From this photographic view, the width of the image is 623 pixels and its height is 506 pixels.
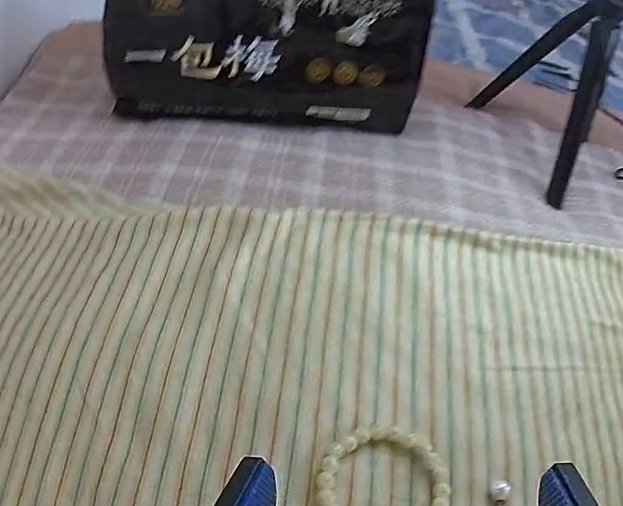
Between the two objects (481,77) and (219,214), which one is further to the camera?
(481,77)

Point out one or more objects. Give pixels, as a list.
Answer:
- bead bracelet (385, 489)

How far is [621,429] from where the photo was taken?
0.228m

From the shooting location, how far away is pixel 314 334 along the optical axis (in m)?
0.253

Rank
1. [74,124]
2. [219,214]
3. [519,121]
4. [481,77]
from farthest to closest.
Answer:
[481,77]
[519,121]
[74,124]
[219,214]

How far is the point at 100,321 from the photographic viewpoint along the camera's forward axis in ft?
0.799

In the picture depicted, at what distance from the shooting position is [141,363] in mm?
231

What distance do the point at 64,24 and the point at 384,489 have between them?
0.534m

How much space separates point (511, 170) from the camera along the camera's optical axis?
386mm

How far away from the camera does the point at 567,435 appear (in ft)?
0.739

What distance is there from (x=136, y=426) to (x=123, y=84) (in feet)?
0.835

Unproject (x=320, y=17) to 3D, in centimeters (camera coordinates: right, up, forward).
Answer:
(0.0, 16.9, 33.9)

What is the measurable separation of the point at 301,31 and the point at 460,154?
0.511ft

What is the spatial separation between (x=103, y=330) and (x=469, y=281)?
0.676 feet

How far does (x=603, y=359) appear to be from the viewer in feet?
0.854

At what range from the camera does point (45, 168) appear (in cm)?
32.6

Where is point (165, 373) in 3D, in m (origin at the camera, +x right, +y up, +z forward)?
(-0.070, -0.054, 0.229)

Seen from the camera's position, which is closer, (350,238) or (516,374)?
(516,374)
